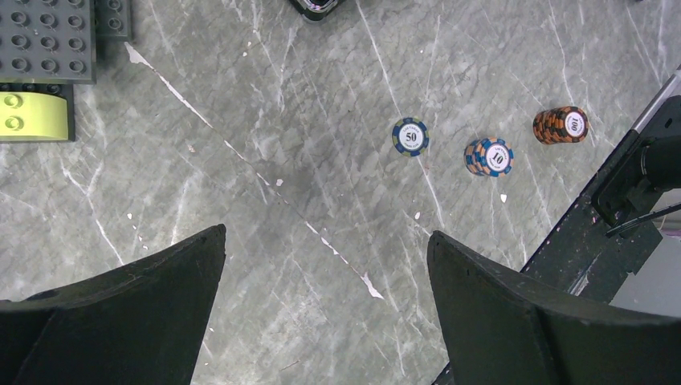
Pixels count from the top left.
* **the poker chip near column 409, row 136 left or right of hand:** right
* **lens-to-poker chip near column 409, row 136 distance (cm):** 35.2
